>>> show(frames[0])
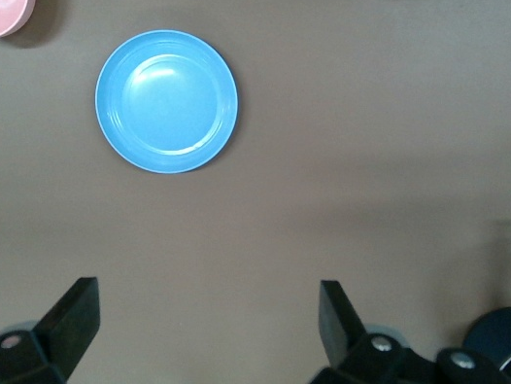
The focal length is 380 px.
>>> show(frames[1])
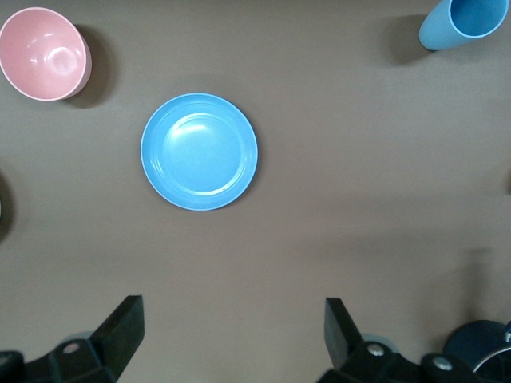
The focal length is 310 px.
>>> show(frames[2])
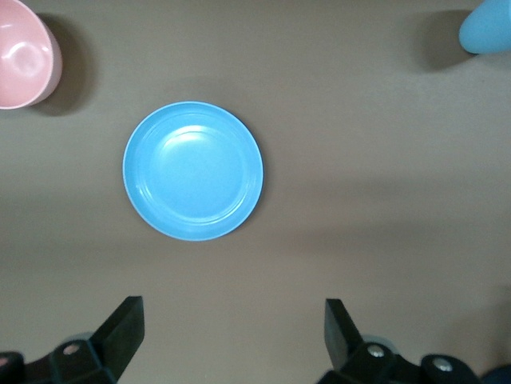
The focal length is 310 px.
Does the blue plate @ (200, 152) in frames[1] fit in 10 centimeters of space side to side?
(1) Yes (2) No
2
